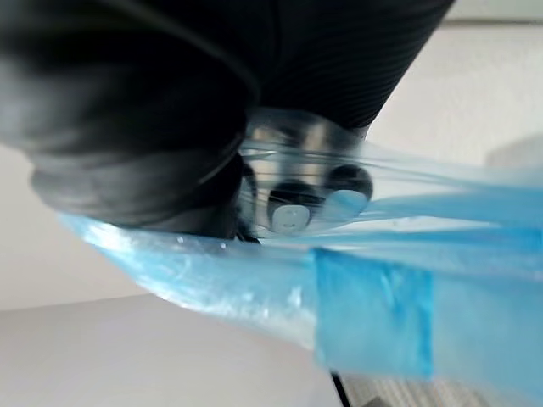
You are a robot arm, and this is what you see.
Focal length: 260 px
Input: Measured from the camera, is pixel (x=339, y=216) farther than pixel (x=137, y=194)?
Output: Yes.
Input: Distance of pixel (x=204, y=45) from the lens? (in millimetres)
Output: 39
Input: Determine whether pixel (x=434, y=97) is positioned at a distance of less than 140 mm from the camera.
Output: No.
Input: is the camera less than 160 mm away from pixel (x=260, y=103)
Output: Yes.
